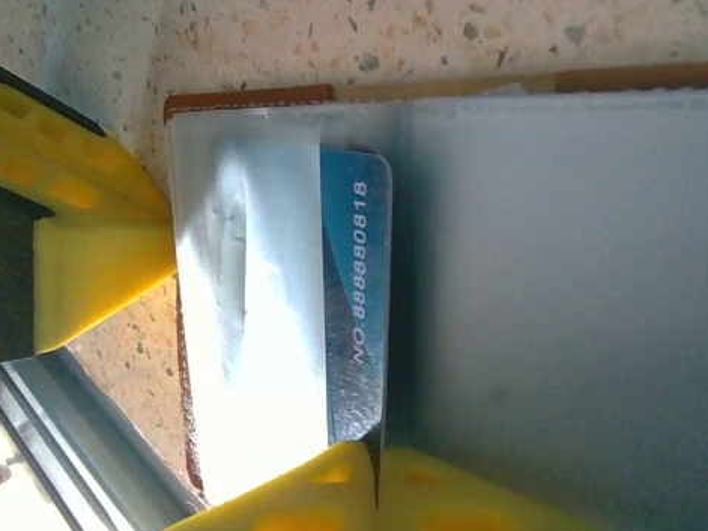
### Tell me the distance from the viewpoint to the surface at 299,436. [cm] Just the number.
10.8

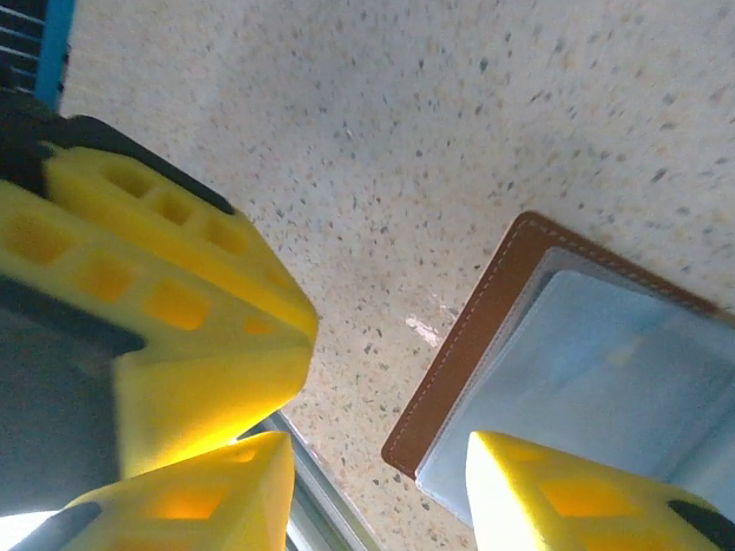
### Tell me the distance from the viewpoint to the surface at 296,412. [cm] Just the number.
24.1

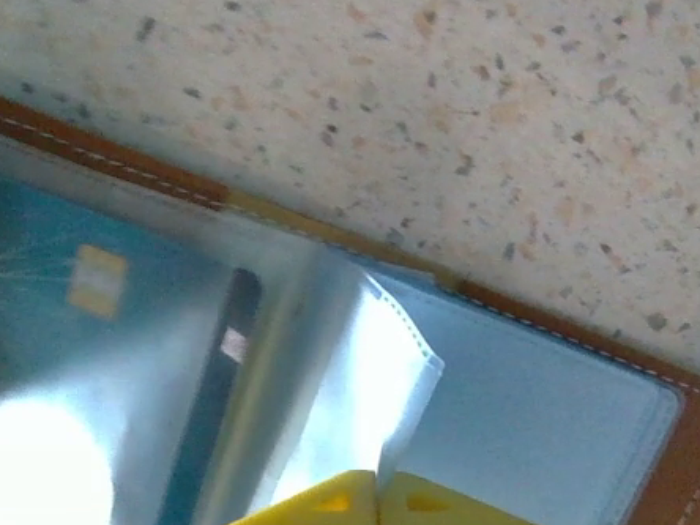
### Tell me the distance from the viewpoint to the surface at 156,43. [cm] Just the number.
10.6

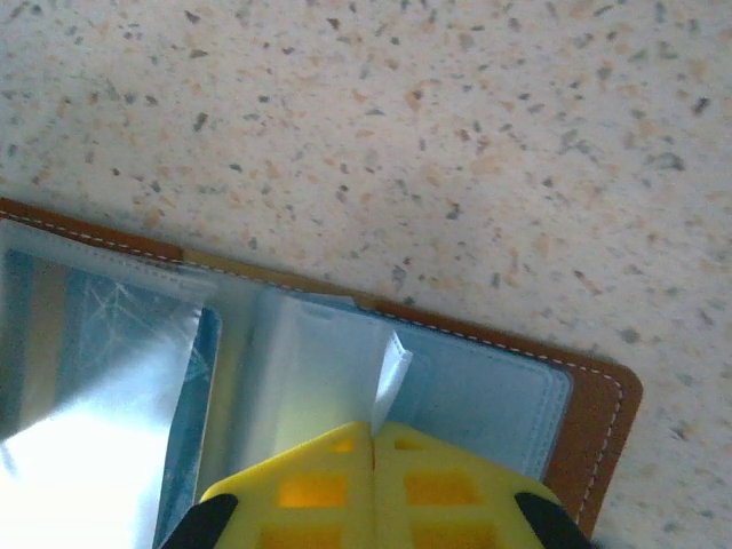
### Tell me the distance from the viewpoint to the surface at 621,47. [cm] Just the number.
8.9

